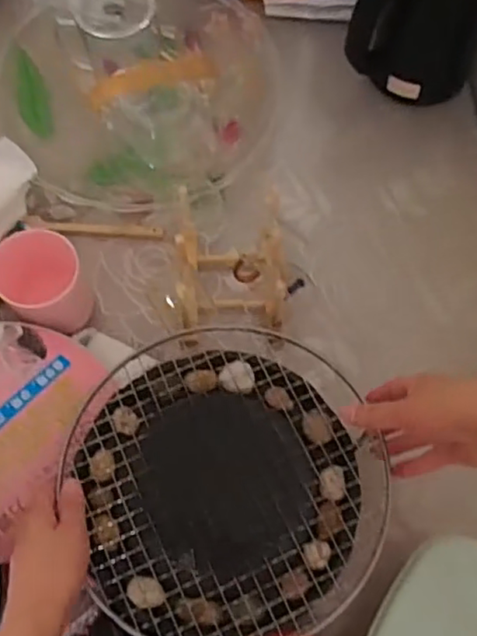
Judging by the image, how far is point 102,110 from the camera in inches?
25.49

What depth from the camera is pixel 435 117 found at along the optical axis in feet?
2.64

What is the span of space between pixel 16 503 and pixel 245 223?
0.39m

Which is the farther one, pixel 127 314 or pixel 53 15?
pixel 53 15

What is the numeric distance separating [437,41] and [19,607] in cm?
71.8

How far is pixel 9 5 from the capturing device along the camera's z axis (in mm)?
876

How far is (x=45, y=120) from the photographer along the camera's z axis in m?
0.78

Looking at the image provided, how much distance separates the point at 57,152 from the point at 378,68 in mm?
399

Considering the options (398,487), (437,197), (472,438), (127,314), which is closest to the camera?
(472,438)

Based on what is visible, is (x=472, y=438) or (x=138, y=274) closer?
(x=472, y=438)

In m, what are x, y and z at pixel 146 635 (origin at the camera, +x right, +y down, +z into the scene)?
(-0.072, 0.247, 0.451)

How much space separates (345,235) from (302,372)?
17.3 centimetres

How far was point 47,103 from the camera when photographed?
793 mm

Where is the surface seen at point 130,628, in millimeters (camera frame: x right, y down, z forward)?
(-84, 240, 449)

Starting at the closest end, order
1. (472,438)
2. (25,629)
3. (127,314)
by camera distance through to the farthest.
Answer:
(25,629) → (472,438) → (127,314)

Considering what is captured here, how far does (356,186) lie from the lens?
0.75 meters

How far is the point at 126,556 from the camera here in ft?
1.57

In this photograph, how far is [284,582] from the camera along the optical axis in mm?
468

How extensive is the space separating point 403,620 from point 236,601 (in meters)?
0.13

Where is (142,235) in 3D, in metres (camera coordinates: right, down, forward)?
(-0.110, -0.092, 0.715)

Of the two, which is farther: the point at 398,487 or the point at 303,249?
the point at 303,249

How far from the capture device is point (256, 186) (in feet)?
2.30

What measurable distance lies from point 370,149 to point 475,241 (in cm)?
17.3
